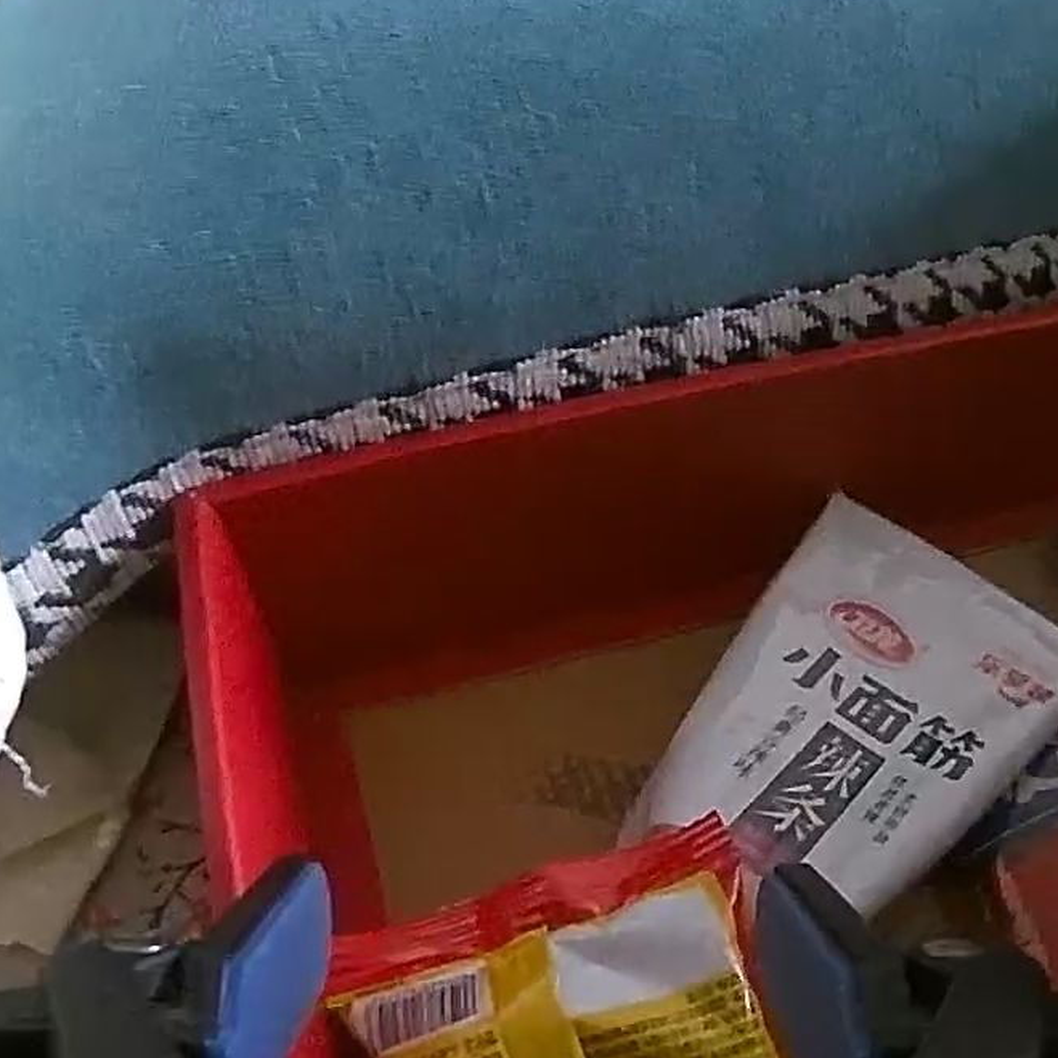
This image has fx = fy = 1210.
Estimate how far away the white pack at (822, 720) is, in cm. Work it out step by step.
Real span: about 6.2 cm
Opposite edges: (722, 657), (979, 819)
Apparent span = sqrt((979 - 722)^2 + (819 - 657)^2) = 304 px
Distance = focal length * real span / apparent span = 1210 * 6.2 / 304 = 24.7 cm
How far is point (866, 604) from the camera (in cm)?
25.1
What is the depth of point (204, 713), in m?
0.20
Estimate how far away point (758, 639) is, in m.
0.25
